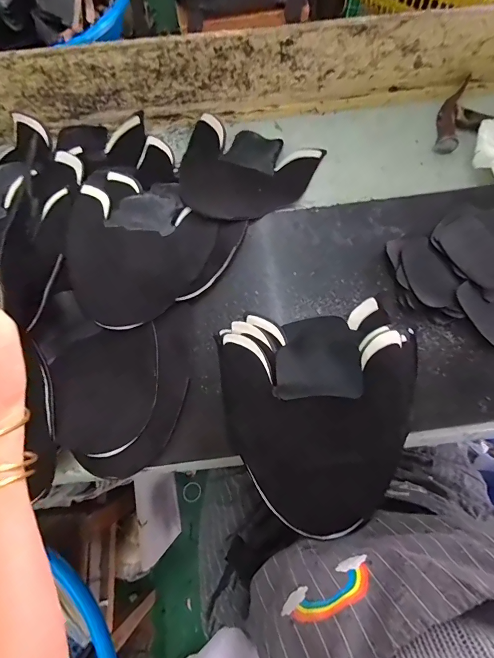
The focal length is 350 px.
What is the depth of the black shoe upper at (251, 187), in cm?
50.3
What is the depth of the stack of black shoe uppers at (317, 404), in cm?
37.9
